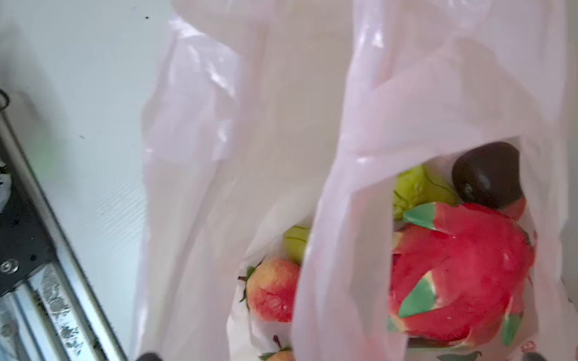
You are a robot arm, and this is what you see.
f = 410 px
Input: Looking at this photo, would you say the surface at 47,56 is nearer to the camera than the dragon fruit near 462,275? Reply YES or NO.
Output: NO
Input: camera to the surface at 431,293 longer than camera to the surface at 9,73? Reply YES or NO.
Output: NO
Input: How far do you reckon the surface at 57,15 is from the dragon fruit near 462,275? Measure in mm.
Output: 503 millimetres
